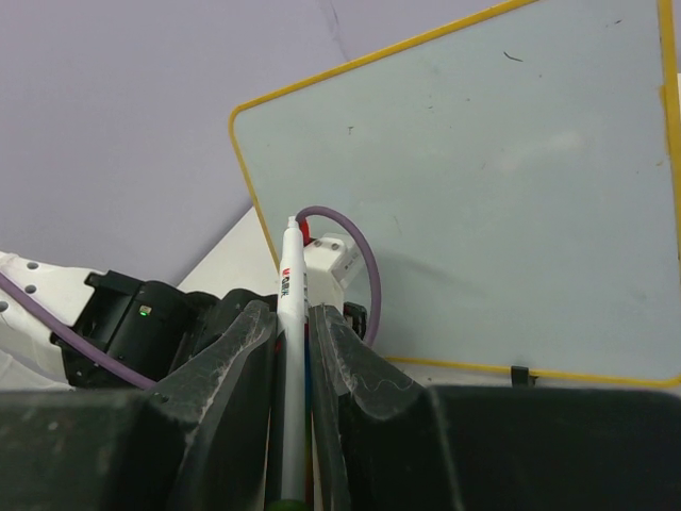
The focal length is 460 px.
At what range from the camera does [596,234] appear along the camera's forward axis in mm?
329

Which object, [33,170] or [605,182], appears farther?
[33,170]

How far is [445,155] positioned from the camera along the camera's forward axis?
360 mm

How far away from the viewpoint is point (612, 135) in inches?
11.83

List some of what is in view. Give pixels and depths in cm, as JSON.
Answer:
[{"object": "white marker", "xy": [289, 277], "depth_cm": 15.5}]

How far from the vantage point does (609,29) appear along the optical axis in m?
0.281

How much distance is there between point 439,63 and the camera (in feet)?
1.102

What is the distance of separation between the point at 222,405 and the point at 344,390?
2.1cm

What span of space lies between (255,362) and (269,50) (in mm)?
876

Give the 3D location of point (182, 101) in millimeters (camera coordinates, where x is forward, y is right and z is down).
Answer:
(773, -273, -265)

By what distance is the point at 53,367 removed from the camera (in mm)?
284

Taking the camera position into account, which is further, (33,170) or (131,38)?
(131,38)

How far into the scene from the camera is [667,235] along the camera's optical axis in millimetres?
305

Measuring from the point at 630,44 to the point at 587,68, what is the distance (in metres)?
0.023

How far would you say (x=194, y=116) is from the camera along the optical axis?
0.792 m

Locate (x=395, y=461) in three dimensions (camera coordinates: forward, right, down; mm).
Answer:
(42, 5, 18)

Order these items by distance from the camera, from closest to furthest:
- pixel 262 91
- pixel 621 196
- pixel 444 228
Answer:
pixel 621 196 → pixel 444 228 → pixel 262 91

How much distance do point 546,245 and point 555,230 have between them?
0.014m
